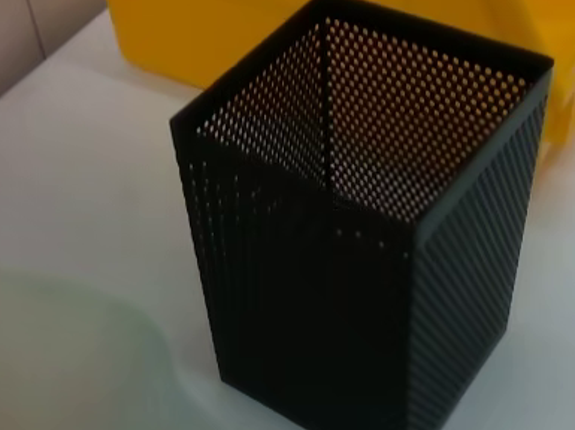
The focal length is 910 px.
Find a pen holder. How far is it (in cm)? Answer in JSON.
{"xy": [369, 251], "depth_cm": 20.9}
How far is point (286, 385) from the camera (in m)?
0.278
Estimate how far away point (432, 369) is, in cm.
25.1
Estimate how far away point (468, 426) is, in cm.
28.6
